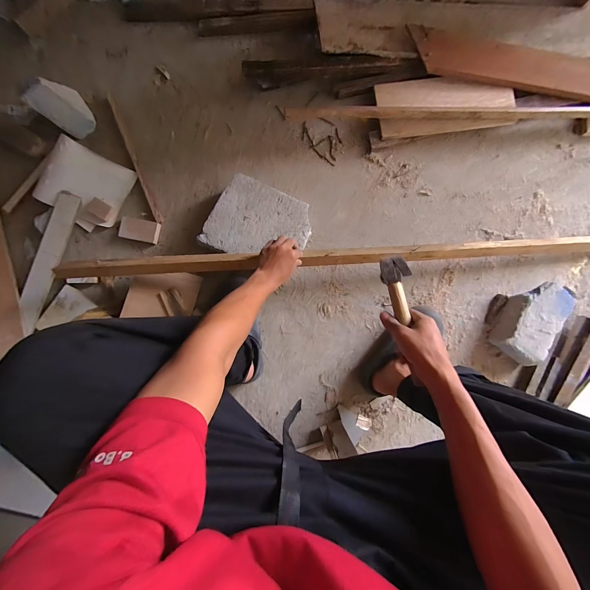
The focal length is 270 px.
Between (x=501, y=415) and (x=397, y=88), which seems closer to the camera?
(x=501, y=415)

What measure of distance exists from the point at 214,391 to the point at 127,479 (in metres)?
0.11

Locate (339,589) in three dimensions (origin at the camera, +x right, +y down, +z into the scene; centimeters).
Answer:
(3.7, 24.5, 22.3)

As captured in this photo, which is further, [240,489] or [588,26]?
[588,26]

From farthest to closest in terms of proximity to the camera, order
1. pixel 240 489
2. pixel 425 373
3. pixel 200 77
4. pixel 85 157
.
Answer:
pixel 200 77, pixel 85 157, pixel 425 373, pixel 240 489

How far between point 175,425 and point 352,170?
75.3cm

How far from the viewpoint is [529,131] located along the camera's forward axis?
30.68 inches

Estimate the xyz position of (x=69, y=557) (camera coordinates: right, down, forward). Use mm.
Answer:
(-120, 140, 143)

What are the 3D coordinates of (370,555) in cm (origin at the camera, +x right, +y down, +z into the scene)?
(8.6, 29.7, 30.6)

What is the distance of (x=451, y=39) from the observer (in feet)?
2.24

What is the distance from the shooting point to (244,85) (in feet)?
2.44

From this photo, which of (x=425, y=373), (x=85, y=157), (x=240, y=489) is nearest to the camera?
(x=240, y=489)

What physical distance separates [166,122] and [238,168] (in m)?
0.24

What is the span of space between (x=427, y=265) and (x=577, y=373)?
475mm

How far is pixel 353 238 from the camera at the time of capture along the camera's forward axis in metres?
0.75

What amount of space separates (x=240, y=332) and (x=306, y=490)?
219 mm

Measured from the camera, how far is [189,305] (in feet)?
2.30

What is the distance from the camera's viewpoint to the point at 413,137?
760mm

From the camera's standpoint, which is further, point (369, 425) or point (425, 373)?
point (369, 425)

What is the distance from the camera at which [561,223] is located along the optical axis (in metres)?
0.77

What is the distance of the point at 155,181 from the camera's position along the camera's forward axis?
72.5 centimetres

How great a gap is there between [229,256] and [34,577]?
0.56 m

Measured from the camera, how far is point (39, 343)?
0.789 feet
